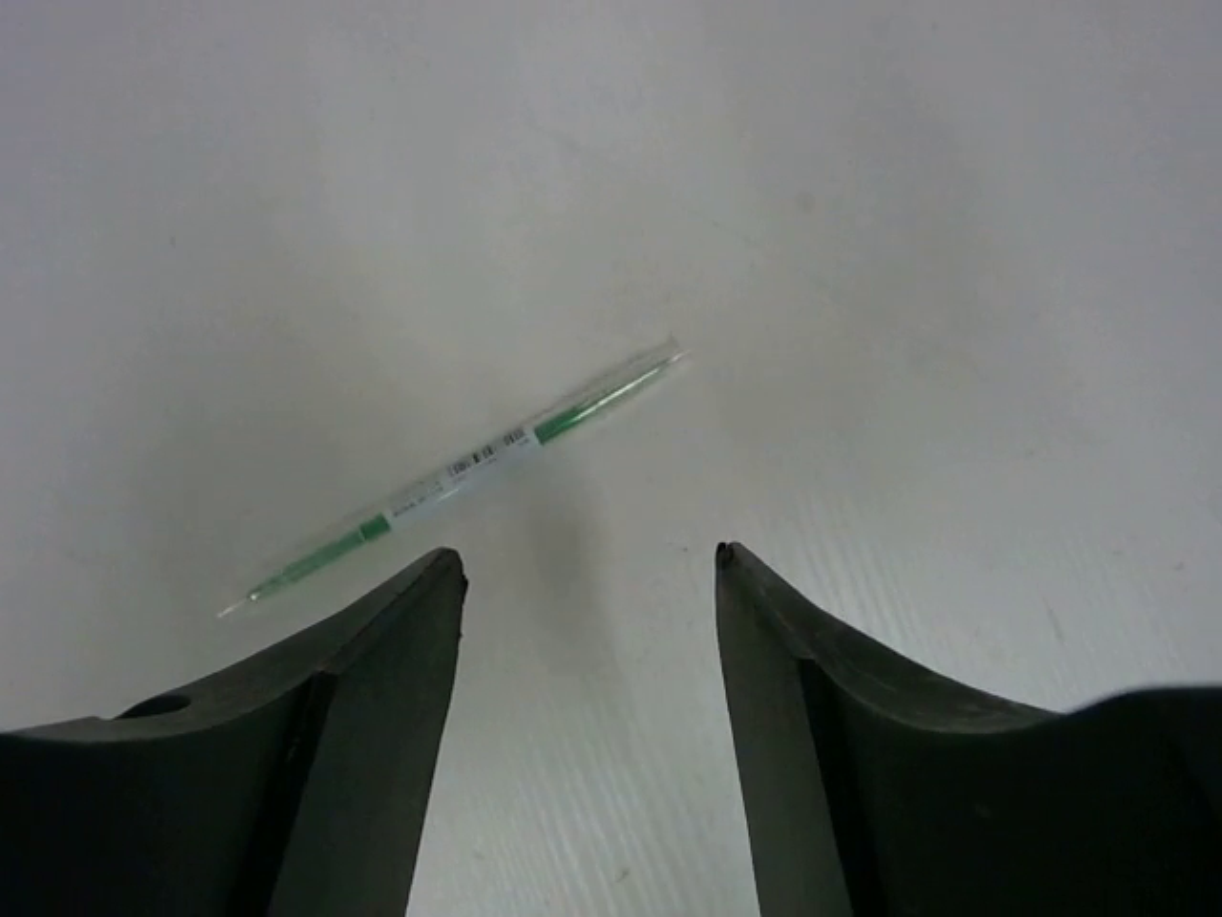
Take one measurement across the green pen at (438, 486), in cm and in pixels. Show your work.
True size ≈ 15.2 cm
Opposite edges: (223, 609), (680, 350)
Size in pixels = sqrt((680 - 223)^2 + (609 - 350)^2) = 525 px
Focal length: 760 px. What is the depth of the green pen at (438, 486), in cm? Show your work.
Depth = focal length * true size / size in pixels = 760 * 15.2 / 525 = 22.0 cm
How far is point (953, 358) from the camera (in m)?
0.231
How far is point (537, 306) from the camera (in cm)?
22.7
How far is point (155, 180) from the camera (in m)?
0.226
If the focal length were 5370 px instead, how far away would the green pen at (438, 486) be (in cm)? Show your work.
Depth = focal length * true size / size in pixels = 5370 * 15.2 / 525 = 155.5 cm
